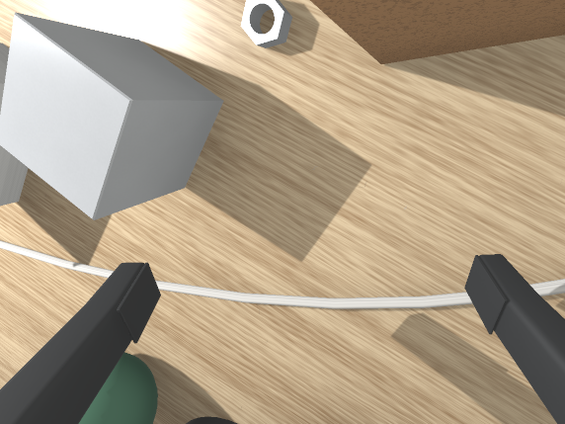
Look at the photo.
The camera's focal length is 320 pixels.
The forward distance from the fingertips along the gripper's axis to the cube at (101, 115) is 1.1 in.
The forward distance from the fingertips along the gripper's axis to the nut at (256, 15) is 2.7 in.
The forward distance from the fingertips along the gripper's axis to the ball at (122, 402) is 0.6 in.
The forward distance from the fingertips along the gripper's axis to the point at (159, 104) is 1.4 in.
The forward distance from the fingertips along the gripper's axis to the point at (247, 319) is 1.5 in.
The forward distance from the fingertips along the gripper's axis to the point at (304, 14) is 2.6 in.
